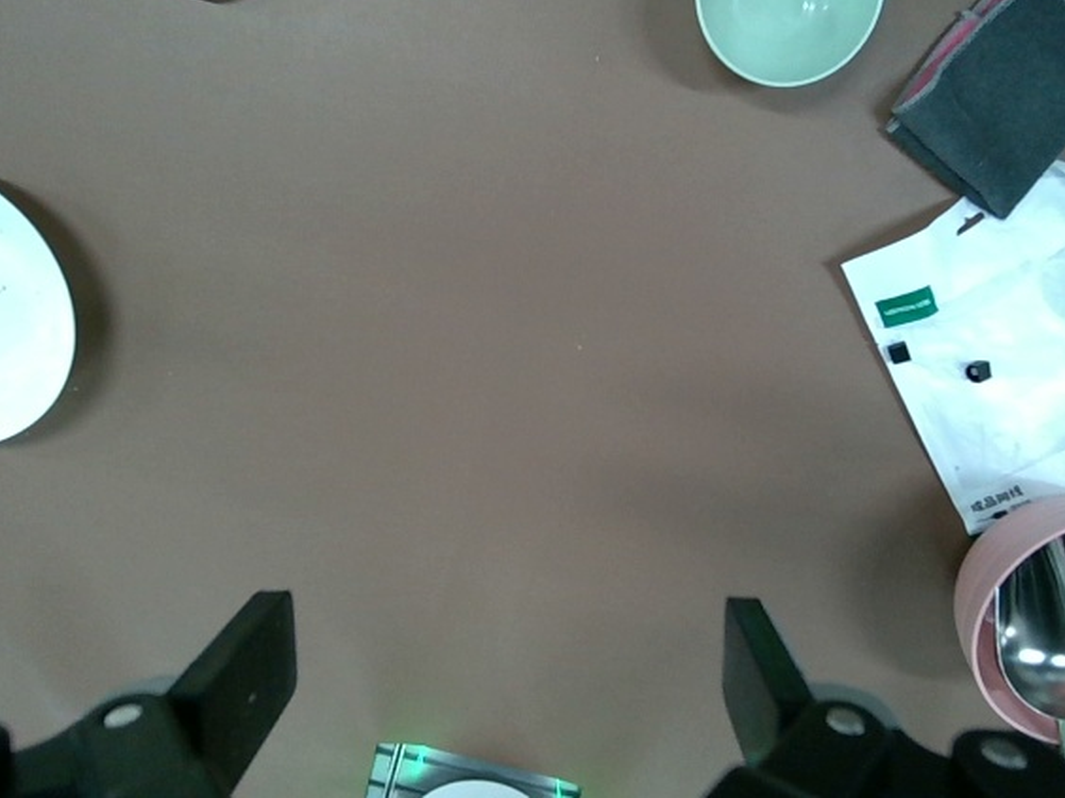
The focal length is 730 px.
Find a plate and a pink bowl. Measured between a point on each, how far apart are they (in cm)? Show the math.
Plate: at (16, 327), depth ~ 56.9 cm
Pink bowl: at (1022, 532), depth ~ 53.9 cm
Offset in the image plane ~ 78.7 cm
Depth offset = 56.9 - 53.9 = 3.0 cm
Total distance = sqrt(offset in the image plane**2 + depth offset**2) = sqrt(78.7**2 + 3.0**2) = 78.8 cm
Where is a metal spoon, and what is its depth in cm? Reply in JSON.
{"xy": [1064, 651], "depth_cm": 56.0}
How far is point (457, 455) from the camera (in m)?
0.60
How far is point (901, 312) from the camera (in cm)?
56.0
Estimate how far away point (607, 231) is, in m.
0.55
